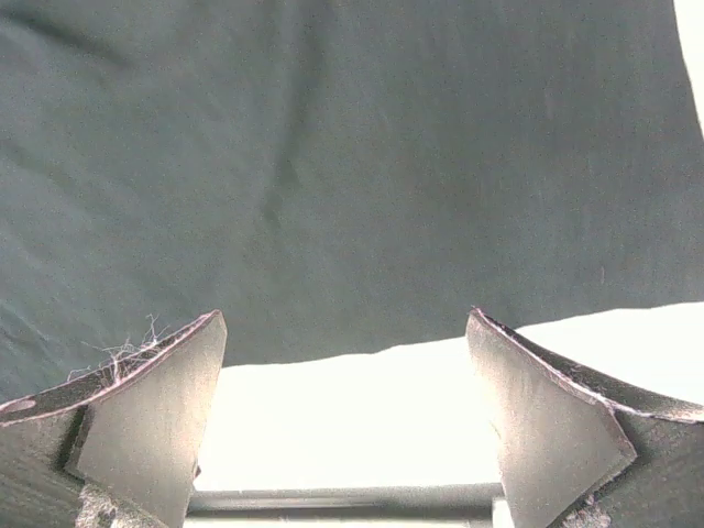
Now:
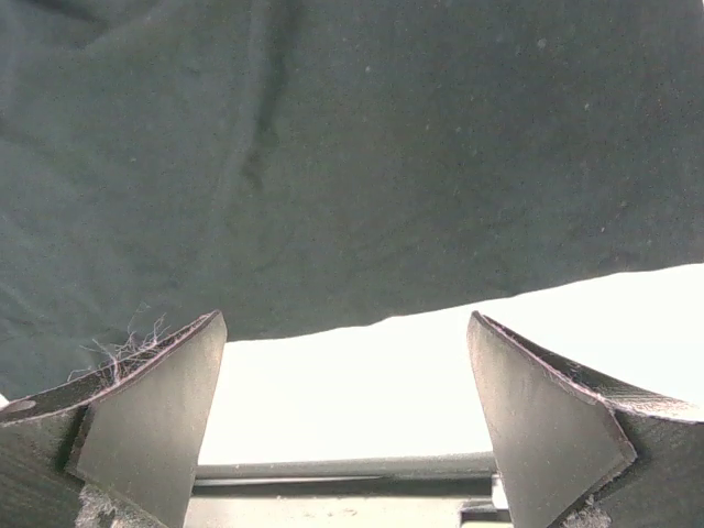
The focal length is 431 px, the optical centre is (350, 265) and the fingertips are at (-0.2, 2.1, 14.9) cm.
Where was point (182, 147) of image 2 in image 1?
[200, 184]
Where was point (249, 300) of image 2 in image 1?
[259, 328]
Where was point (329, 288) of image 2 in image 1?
[338, 318]
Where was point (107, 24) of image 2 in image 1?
[130, 64]
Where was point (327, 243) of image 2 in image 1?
[338, 276]
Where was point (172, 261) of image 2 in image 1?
[185, 290]
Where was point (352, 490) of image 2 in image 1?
[355, 514]
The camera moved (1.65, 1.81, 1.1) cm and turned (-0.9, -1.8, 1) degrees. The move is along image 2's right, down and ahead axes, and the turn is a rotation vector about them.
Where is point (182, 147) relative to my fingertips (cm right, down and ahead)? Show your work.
In image 1: (200, 184)
Lens distortion: small
With the camera's turn undone = (200, 184) rotated by (0.9, 1.8, -1) degrees = (213, 180)
Shift in y = 180 - 147 = 33 px
Pixels from centre = 180 - 265 = -85 px
Depth = (focal length · move down - pixels from centre · move ahead) / shift = (431 · 1.81 - (-85) · 1.1) / 33 = (780.11 - (-93.5)) / 33 = 873.61 / 33 = 26.5 cm
Right of the camera = (x - centre x) · depth / focal length = (182 - 350) · 26.5 / 431 = -10.3 cm
Down from the camera = (y - centre y) · depth / focal length = (147 - 265) · 26.5 / 431 = -7.3 cm
From the fingertips = (right, down, depth) - fingertips = (-10.3, -7.3, 26.5) - (-0.2, 2.1, 14.9) = (-10.1, -9.4, 11.6) cm
Would closing now pinch that exact spot? no
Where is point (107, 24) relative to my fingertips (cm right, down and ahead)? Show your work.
In image 1: (130, 64)
Lens distortion: small
With the camera's turn undone = (130, 64) rotated by (0.9, 1.8, -1) degrees = (142, 63)
Shift in y = 63 - 24 = 39 px
Pixels from centre = 63 - 265 = -202 px
Depth = (focal length · move down - pixels from centre · move ahead) / shift = (431 · 1.81 - (-202) · 1.1) / 39 = (780.11 - (-222.2)) / 39 = 1002.31 / 39 = 25.7 cm
Right of the camera ≈ -14.7 cm
Down from the camera ≈ -14.6 cm
From the fingertips = (right, down, depth) - fingertips = (-14.7, -14.6, 25.7) - (-0.2, 2.1, 14.9) = (-14.5, -16.7, 10.8) cm
Would closing now pinch that exact spot? no
